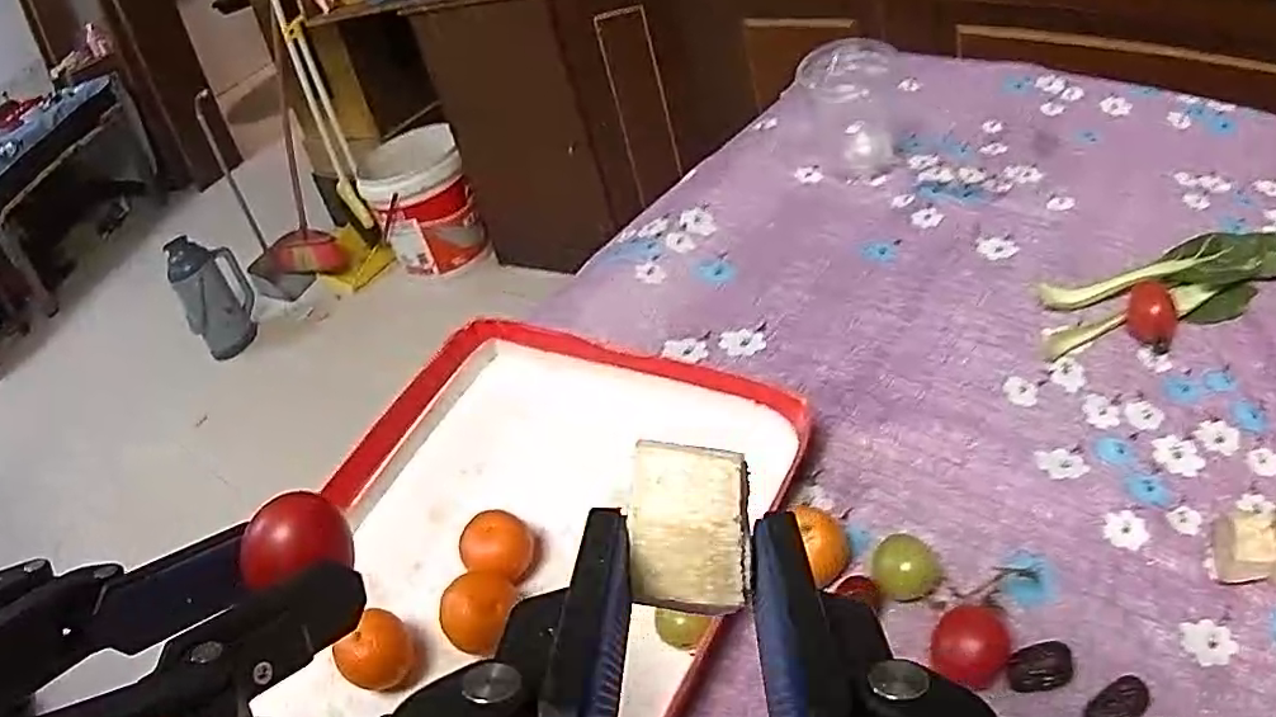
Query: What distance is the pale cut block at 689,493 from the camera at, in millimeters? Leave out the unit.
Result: 117
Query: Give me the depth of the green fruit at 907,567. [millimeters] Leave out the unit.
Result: 294
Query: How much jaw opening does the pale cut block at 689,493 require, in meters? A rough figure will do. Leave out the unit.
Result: 0.02
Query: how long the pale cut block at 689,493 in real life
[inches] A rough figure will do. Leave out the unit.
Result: 1
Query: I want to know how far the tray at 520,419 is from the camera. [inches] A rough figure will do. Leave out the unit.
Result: 16
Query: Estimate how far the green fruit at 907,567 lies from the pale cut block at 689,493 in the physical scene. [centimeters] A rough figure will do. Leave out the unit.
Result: 21
